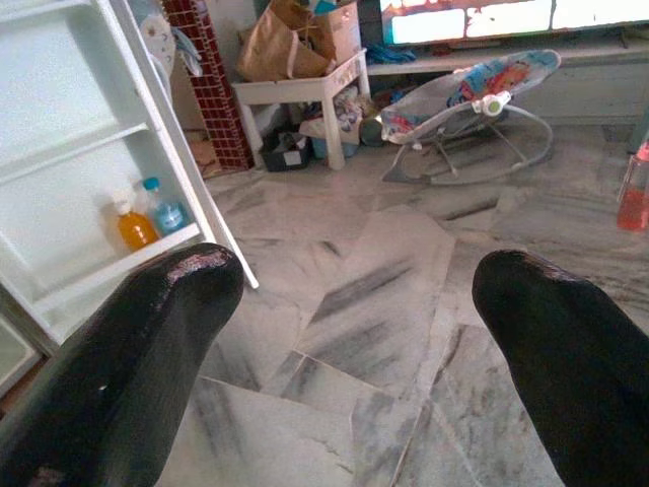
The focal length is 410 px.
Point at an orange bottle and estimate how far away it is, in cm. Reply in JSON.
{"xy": [136, 228], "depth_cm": 82.1}
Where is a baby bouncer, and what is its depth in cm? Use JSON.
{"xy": [464, 109], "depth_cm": 142.9}
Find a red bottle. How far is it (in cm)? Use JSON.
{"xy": [634, 192], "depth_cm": 114.0}
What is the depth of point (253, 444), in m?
0.878
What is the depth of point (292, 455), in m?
0.846
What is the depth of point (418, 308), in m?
1.094
